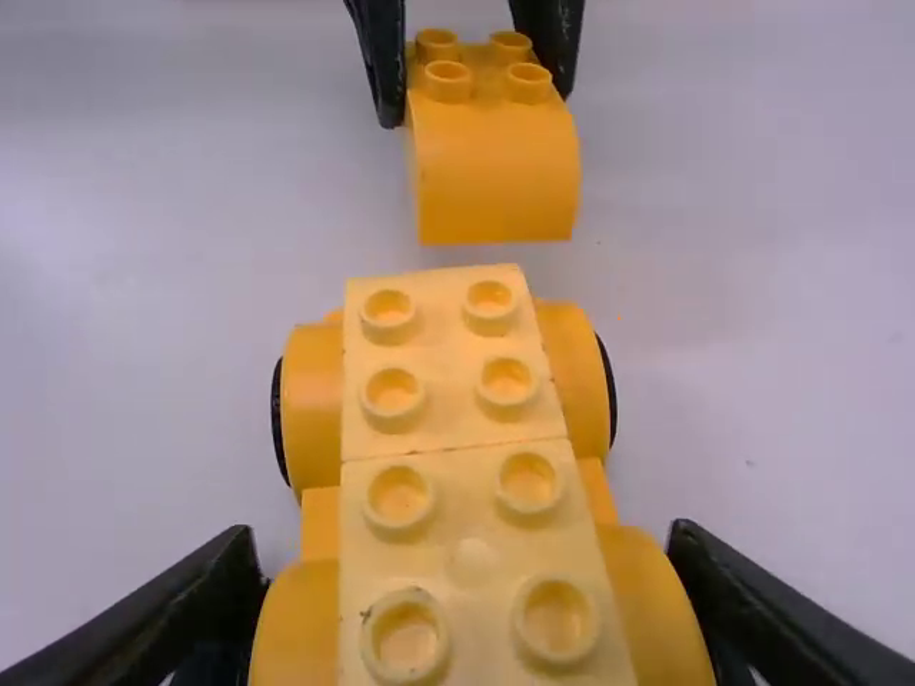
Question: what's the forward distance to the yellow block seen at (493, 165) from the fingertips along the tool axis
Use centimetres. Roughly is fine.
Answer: Roughly 4 centimetres.

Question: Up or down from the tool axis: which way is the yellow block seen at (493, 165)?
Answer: It's up in the gripper's frame.

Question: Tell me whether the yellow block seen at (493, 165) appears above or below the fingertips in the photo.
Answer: In the photo, the yellow block seen at (493, 165) is above the fingertips.

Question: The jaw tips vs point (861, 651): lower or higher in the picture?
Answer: The jaw tips are higher in the picture.

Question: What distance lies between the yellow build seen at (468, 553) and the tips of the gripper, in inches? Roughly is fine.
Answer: Roughly 1 inch.

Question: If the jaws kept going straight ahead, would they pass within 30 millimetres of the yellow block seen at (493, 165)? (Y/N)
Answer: N.

